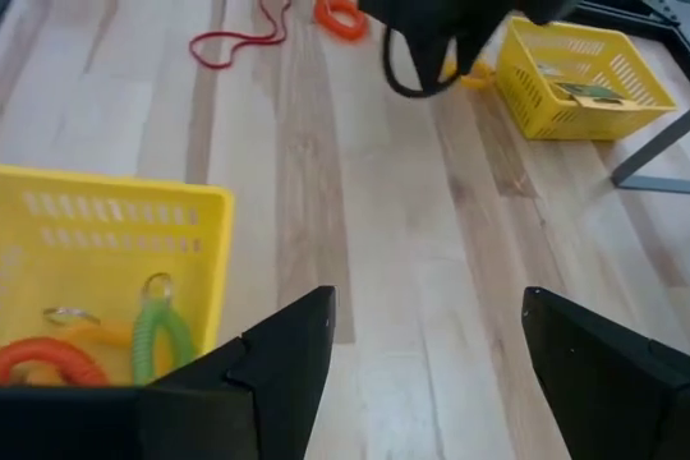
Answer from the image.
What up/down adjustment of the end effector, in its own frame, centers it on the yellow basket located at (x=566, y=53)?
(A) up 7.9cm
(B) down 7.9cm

(A)

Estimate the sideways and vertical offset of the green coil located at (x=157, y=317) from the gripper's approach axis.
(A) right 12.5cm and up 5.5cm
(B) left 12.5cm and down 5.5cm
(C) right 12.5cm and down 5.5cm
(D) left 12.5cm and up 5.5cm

(B)

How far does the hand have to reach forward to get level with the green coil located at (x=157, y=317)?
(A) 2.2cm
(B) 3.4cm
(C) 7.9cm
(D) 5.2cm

(C)

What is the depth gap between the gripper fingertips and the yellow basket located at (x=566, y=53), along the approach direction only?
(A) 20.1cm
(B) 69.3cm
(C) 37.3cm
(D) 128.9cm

(C)

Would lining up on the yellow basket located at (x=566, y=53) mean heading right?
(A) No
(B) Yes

(B)

